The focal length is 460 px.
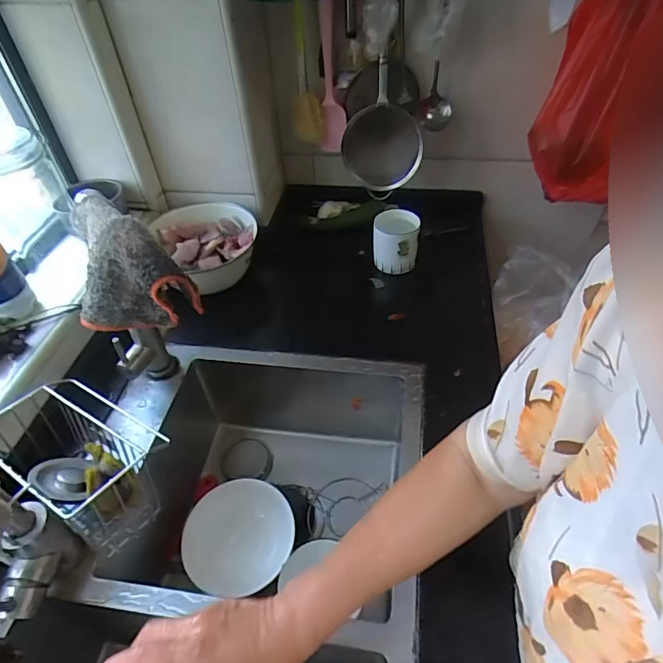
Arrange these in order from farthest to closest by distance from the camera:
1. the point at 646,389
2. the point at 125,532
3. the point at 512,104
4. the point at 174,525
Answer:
1. the point at 512,104
2. the point at 174,525
3. the point at 125,532
4. the point at 646,389

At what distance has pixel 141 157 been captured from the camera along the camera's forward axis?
810 millimetres

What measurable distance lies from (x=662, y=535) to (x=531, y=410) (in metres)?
0.108

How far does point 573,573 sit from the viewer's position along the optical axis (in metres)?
0.287

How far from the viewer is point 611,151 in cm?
66.5

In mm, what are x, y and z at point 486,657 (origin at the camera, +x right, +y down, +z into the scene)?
(143, 301, 426)

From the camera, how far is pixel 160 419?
635 millimetres

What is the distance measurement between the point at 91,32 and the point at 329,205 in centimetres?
46.8

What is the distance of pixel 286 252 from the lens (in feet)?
2.825

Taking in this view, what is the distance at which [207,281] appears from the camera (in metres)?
0.743

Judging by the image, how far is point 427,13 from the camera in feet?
2.287

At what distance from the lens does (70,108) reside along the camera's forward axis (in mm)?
760

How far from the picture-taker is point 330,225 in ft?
2.972

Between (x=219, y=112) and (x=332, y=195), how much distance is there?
36.5cm

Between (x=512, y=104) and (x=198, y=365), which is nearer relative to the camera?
(x=198, y=365)

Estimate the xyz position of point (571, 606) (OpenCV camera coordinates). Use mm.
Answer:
(151, 173, 289)

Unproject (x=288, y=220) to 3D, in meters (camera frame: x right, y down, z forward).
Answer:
(-0.083, -0.216, 0.890)

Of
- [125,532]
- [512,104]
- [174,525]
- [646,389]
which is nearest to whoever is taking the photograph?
[646,389]

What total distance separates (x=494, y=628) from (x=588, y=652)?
178mm

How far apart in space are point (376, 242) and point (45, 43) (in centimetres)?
58.2

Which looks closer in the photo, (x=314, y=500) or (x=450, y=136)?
(x=314, y=500)

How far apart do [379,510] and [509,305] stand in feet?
1.574

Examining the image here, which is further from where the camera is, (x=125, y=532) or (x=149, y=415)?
(x=149, y=415)
